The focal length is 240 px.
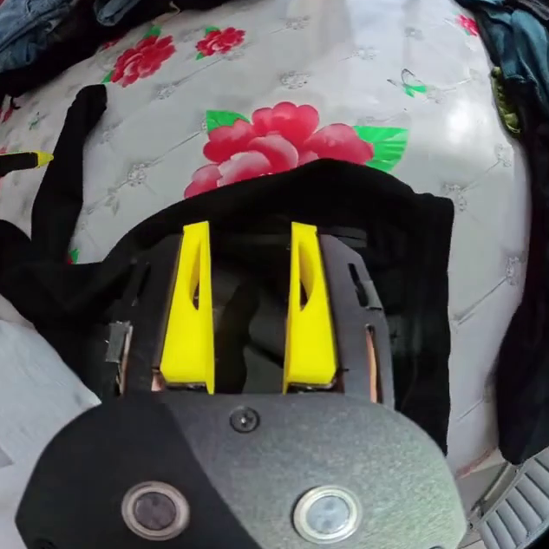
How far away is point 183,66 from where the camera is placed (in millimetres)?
316

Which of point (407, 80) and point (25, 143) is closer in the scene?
point (407, 80)

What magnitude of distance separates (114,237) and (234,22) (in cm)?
48.4

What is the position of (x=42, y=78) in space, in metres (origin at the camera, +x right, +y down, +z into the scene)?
(-0.709, -0.582, 0.348)

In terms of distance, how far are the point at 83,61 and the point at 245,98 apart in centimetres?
59.0

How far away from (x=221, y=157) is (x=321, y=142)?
0.138 meters

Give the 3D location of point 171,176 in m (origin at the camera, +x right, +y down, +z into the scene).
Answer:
(-0.148, -0.139, 0.308)

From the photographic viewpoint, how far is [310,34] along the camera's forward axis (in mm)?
290

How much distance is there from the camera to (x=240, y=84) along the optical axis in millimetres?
302

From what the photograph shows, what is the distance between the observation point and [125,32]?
0.342m

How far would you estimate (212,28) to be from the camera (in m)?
0.312

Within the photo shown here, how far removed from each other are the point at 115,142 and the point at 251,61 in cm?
28.3

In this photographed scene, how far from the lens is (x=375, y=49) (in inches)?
10.88

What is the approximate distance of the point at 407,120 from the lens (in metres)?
0.272

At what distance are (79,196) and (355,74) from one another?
0.511m

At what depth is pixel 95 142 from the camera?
331 mm

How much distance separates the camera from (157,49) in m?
0.326

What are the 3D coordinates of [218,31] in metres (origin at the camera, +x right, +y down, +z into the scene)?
(-0.091, -0.472, 0.310)

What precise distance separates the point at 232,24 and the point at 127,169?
1.204 ft
